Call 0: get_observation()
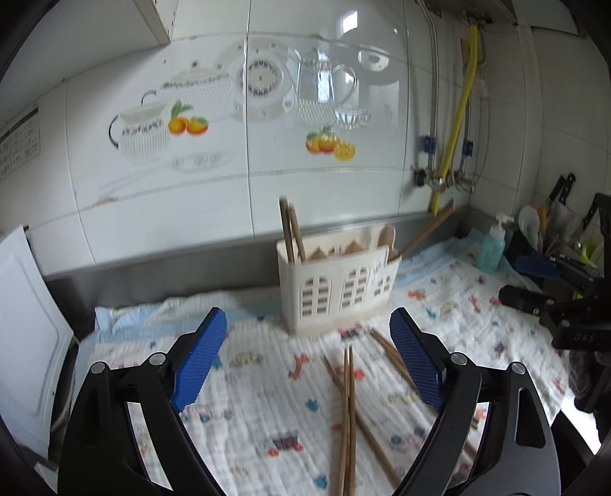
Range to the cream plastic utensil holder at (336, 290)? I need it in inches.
12.7 inches
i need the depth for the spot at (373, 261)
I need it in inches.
12.7 inches
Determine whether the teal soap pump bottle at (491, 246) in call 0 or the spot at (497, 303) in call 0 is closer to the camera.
The spot at (497, 303) in call 0
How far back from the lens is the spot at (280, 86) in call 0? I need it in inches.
12.3 inches
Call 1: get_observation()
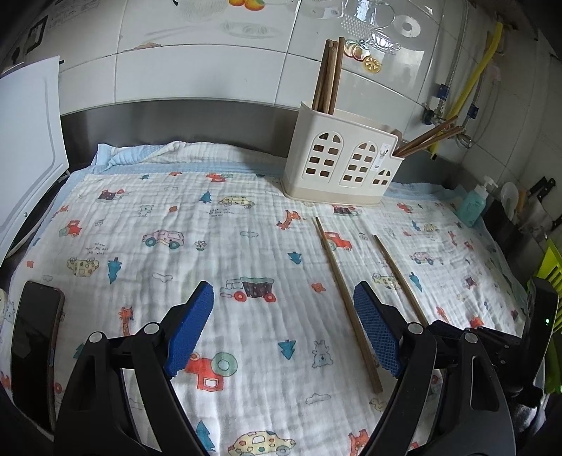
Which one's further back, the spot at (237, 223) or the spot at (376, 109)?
The spot at (376, 109)
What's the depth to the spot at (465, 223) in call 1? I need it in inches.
17.9 inches
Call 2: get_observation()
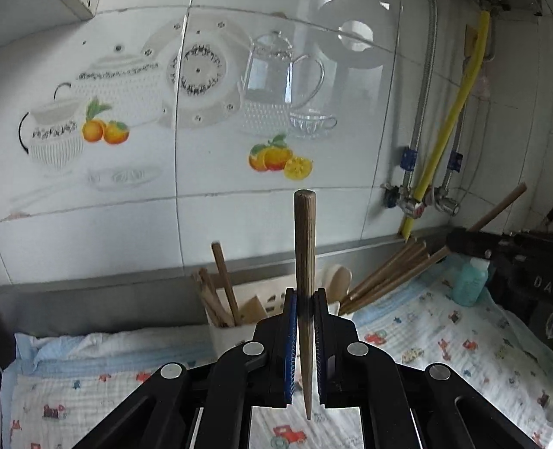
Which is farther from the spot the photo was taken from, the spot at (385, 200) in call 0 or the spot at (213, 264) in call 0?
The spot at (385, 200) in call 0
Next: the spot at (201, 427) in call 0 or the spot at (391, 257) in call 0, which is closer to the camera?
The spot at (201, 427) in call 0
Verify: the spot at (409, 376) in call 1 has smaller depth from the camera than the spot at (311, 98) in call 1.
Yes
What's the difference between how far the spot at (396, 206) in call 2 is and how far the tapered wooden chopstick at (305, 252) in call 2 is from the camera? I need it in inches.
15.6 inches
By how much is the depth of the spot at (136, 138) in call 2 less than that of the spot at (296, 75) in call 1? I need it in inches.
1.9 inches
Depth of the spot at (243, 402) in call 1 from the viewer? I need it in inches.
4.8 inches
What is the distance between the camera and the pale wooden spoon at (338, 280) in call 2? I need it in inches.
14.3 inches
